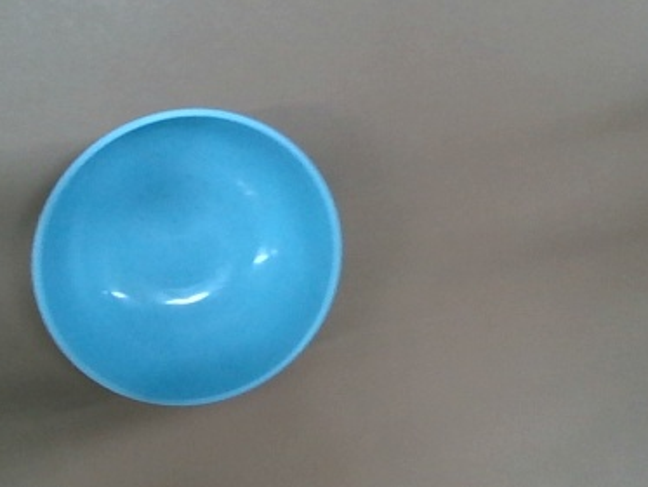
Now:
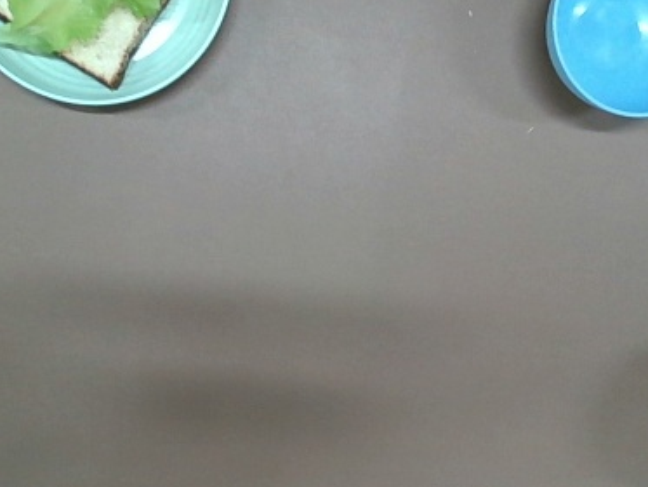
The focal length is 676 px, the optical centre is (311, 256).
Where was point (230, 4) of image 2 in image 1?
out of view
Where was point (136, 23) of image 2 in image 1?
out of view
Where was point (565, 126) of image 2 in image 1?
out of view
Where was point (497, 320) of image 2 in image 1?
[546, 123]
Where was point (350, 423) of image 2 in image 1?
[396, 314]
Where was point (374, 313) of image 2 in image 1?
[397, 158]
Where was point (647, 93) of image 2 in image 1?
out of view
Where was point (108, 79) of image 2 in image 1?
out of view
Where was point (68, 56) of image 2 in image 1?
out of view
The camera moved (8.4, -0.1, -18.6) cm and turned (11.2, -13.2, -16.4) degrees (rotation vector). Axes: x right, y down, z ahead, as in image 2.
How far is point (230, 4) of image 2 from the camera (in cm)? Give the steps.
Same point in image 1: out of view, so can't triangulate
Depth ≈ 50.4 cm
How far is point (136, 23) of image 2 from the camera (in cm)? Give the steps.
Same point in image 1: out of view, so can't triangulate
Depth ≈ 47.9 cm
